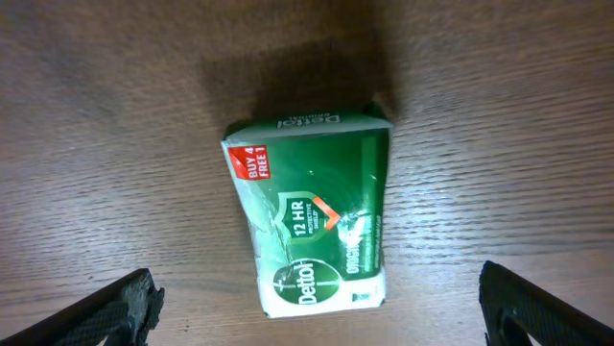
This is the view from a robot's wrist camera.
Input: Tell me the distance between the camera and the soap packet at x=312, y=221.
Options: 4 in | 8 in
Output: 4 in
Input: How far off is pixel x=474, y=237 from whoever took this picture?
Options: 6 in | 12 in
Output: 6 in
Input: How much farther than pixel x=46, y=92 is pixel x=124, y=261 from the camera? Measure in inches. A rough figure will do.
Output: 2 in
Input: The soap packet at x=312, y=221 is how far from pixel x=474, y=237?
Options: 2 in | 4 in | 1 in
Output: 4 in
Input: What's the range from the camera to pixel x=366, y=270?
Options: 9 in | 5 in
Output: 5 in
